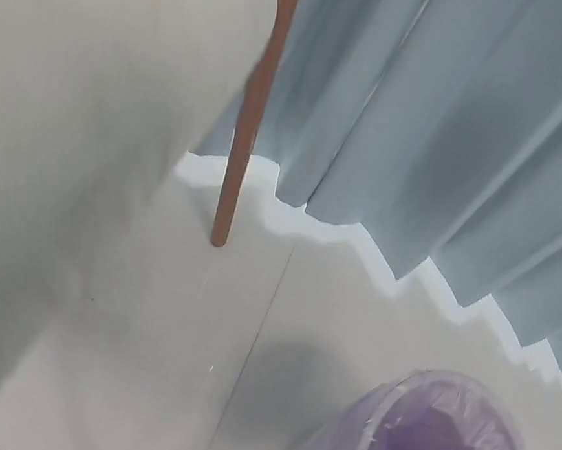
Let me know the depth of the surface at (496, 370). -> about 25.1 inches
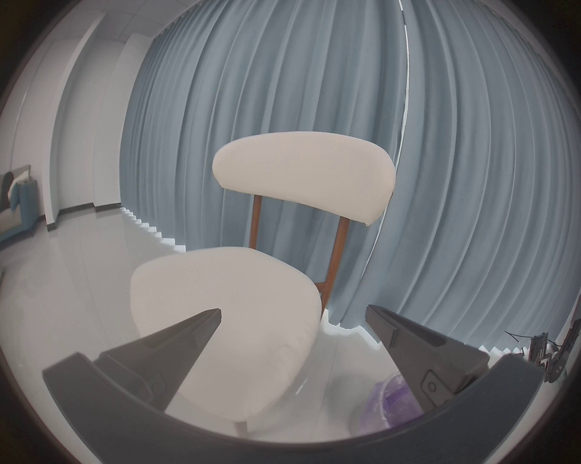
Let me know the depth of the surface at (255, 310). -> about 10.3 inches
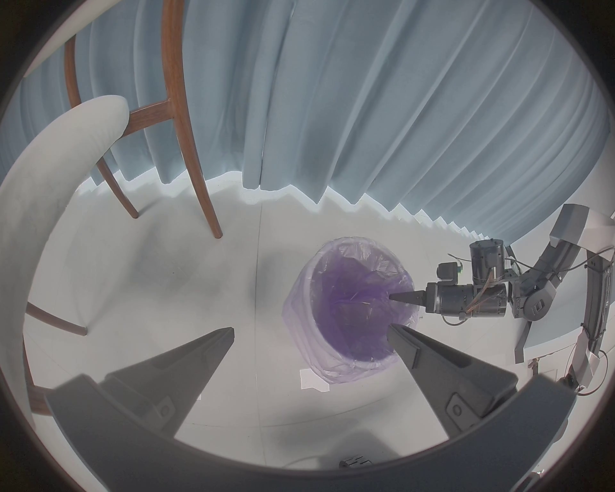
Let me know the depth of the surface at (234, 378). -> about 12.6 inches
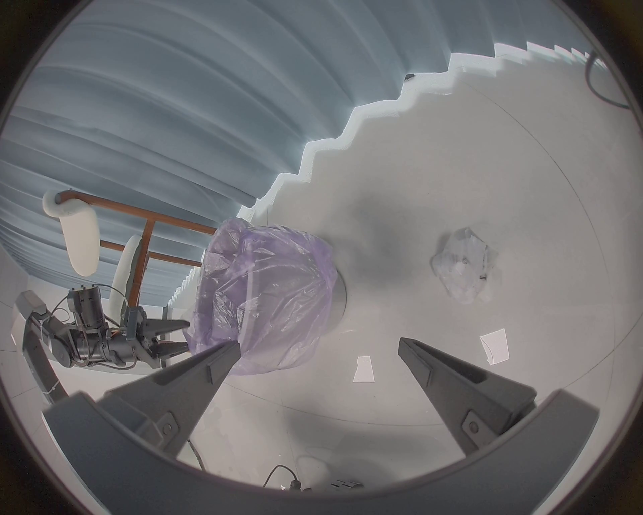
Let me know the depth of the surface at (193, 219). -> about 28.0 inches
